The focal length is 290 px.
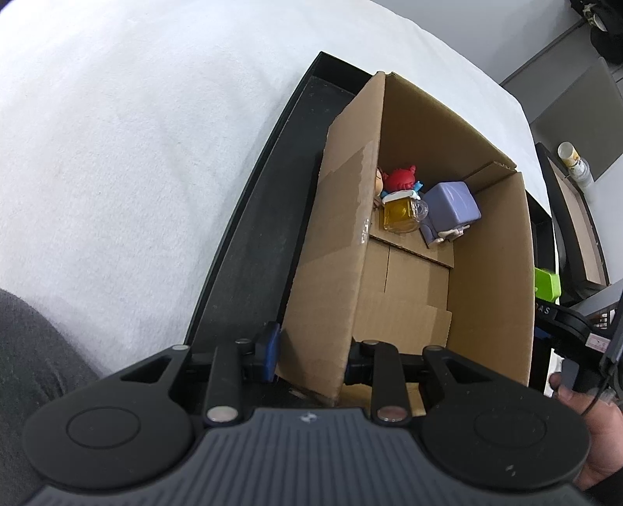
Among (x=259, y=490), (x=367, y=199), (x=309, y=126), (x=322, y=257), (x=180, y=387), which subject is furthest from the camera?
(x=309, y=126)

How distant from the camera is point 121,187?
0.176 metres

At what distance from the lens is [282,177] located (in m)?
0.220

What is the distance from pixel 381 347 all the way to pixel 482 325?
0.440ft

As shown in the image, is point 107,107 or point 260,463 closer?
point 260,463

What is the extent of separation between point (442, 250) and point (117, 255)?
25.8 centimetres

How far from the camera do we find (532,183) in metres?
0.383

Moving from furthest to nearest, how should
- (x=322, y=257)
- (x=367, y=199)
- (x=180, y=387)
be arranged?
(x=322, y=257) → (x=367, y=199) → (x=180, y=387)

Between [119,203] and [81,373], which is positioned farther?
[119,203]

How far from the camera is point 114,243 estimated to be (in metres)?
0.166

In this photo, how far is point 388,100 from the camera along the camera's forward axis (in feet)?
0.562

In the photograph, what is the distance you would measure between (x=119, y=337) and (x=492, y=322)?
25.5cm

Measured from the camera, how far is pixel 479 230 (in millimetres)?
219

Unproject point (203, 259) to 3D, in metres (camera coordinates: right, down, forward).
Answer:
(-0.068, -0.002, 0.184)

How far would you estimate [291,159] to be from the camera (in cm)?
22.8

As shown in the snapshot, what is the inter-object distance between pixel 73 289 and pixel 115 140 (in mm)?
120

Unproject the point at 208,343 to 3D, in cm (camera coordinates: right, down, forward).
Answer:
(-6.2, 5.1, 17.3)

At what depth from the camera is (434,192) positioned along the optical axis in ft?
0.701

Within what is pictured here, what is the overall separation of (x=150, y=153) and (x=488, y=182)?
278mm

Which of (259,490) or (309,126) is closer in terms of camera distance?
(259,490)

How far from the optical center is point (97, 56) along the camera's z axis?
18.9 cm

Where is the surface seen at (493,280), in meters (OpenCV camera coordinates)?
(0.143, 0.014, 0.190)

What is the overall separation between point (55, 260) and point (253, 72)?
0.794 ft
